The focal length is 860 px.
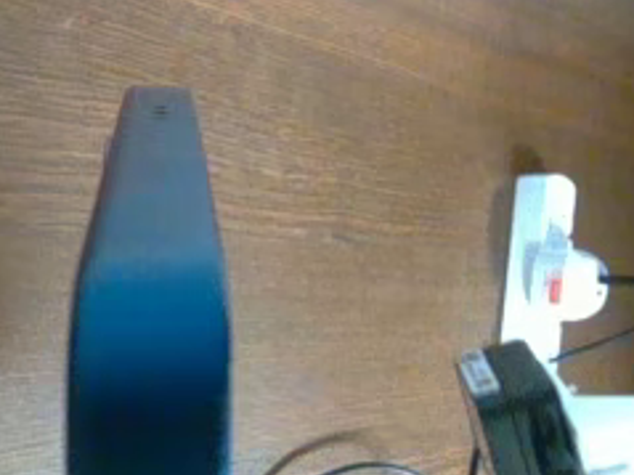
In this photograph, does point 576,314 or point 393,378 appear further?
point 576,314

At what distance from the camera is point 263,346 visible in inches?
18.24

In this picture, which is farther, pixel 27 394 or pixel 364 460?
pixel 364 460

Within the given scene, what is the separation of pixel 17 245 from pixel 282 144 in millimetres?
176

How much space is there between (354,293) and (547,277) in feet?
0.67

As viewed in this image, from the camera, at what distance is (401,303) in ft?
1.89

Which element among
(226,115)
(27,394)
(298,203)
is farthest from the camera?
(298,203)

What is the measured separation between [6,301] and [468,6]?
0.41 m

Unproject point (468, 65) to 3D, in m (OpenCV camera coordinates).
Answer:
(0.100, -0.116, 0.632)

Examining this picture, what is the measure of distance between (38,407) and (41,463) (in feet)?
0.08

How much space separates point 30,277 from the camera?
0.34 m

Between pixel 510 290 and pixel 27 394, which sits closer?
pixel 27 394

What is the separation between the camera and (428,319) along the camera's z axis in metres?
0.60

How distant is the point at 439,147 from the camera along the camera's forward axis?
0.60 m

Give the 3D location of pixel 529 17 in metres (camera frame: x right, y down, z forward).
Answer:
(0.154, -0.163, 0.704)

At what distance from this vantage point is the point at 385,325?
22.13 inches

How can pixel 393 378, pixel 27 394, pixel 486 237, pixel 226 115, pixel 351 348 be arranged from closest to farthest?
pixel 27 394
pixel 226 115
pixel 351 348
pixel 393 378
pixel 486 237

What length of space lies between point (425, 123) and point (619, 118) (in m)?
0.35

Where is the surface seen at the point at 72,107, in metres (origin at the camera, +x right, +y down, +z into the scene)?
(-0.102, -0.055, 0.358)

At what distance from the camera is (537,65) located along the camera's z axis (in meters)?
0.72

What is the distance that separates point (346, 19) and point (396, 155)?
9.3 centimetres

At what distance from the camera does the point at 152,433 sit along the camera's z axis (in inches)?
2.09

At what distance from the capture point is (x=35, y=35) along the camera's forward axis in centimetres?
34.2
